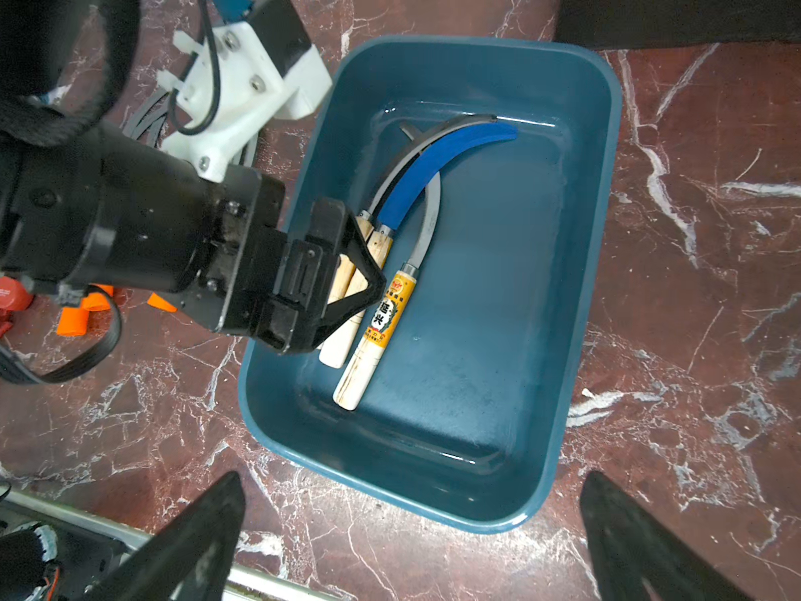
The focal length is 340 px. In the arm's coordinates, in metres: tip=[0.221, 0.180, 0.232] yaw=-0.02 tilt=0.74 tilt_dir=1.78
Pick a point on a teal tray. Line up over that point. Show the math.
Teal tray: at (488, 322)
Where the gripper would land: (459, 422)
Error right in the image ≈ 0.029 m
Error up in the image ≈ 0.083 m
Image right, in the arm's axes = (cos(yaw), sin(yaw)) = (cos(-0.02), sin(-0.02)) = (1.000, -0.020)
Image up, in the arm's axes = (-sin(yaw), cos(yaw)) = (0.020, 1.000)
Move = error right · image right + error up · image up = 0.029 · (1.000, -0.020) + 0.083 · (0.020, 1.000) = (0.031, 0.082) m
Target = tip + move = (0.221, 0.180) + (0.031, 0.082) = (0.252, 0.262) m
Length of the move = √(0.031² + 0.082²) = 0.088 m
Lined up already (within 0.02 m)? 0.088 ≥ 0.02, so no
